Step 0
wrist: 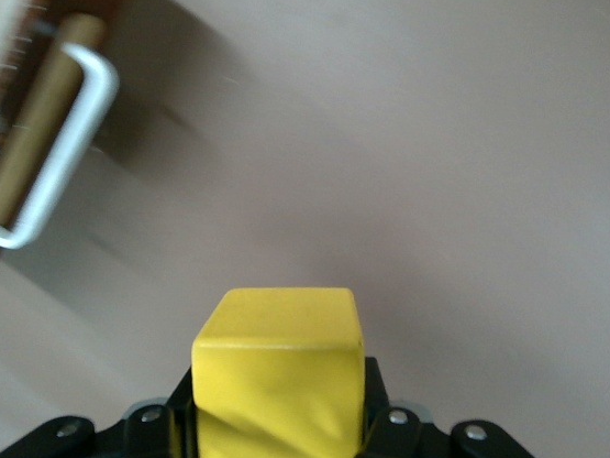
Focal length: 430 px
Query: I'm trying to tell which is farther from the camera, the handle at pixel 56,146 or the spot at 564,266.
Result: the spot at 564,266
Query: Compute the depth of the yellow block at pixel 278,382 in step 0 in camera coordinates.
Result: approximately 0.120 m
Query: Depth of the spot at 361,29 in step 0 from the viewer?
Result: approximately 0.393 m
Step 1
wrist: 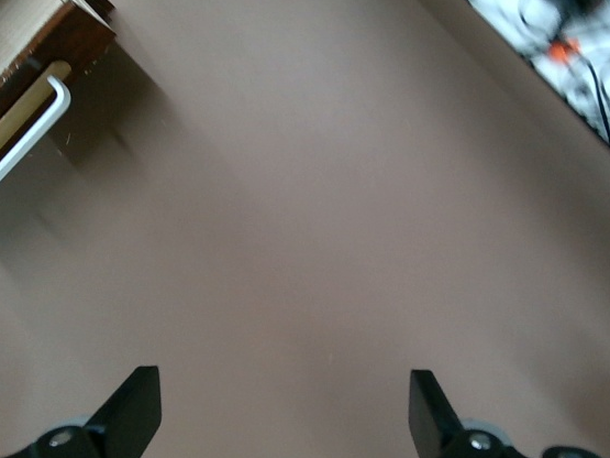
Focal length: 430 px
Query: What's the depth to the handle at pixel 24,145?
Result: approximately 0.492 m
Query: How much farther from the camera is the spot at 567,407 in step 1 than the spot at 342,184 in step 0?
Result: 0.110 m
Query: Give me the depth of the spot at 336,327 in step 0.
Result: approximately 0.130 m
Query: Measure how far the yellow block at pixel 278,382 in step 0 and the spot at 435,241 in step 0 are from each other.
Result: approximately 0.337 m
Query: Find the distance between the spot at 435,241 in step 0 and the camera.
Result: approximately 0.425 m
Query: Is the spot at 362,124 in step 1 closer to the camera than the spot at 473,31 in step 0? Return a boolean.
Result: false
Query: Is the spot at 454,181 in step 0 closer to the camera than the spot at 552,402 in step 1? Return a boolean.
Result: true
